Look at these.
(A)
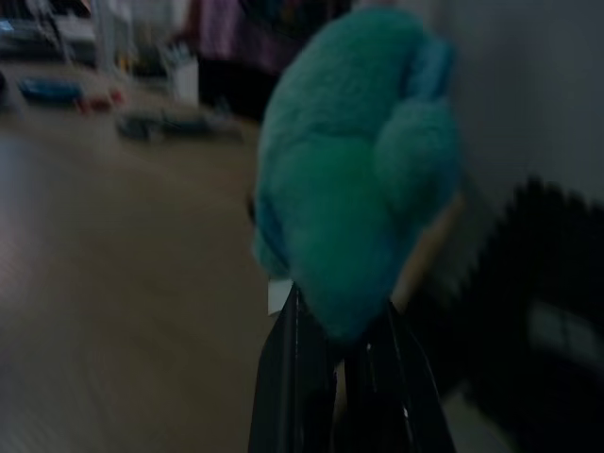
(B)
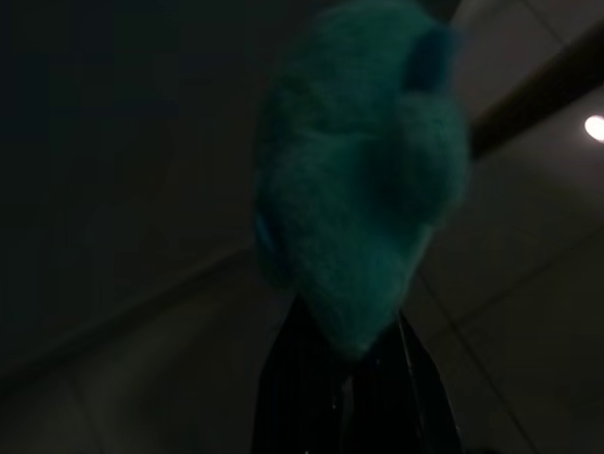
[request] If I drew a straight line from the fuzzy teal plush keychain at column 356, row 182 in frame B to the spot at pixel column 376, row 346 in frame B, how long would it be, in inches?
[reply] ~1.1 inches.
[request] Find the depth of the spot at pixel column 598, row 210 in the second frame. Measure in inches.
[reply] ~29.0 inches.
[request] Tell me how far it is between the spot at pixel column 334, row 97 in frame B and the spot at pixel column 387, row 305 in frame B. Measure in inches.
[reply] ~1.6 inches.
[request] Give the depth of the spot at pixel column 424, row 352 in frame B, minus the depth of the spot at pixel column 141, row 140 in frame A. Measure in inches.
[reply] -18.3 inches.
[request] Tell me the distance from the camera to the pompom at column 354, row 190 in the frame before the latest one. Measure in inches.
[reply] ~2.8 inches.
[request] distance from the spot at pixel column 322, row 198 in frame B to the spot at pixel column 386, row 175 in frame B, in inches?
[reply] ~0.4 inches.
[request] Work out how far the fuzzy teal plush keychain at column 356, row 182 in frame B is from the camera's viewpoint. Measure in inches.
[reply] ~2.7 inches.
